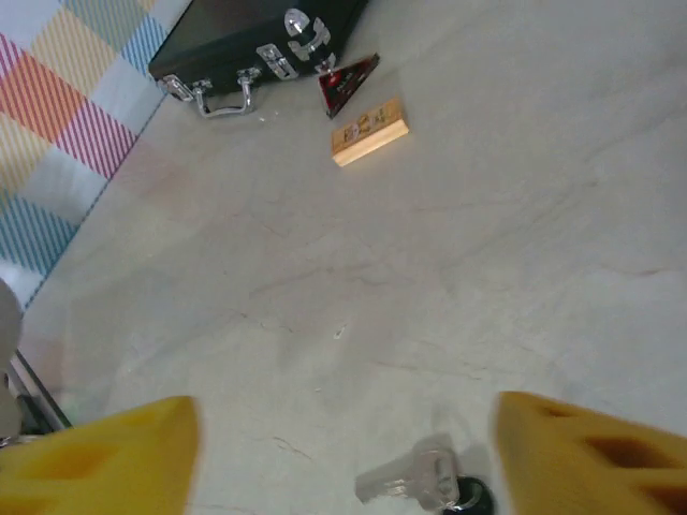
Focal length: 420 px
**Question:** If the items were numbered upward starting from the bottom of the picture, which of the silver key at <423, 476> or the wooden block at <380, 126> gets the smaller number?
1. the silver key
2. the wooden block
**Answer:** 1

**Question:** If you swept your eyes up from the bottom edge of the picture, which of the silver key at <423, 476> or the wooden block at <380, 126> would you come to first?
1. the wooden block
2. the silver key
**Answer:** 2

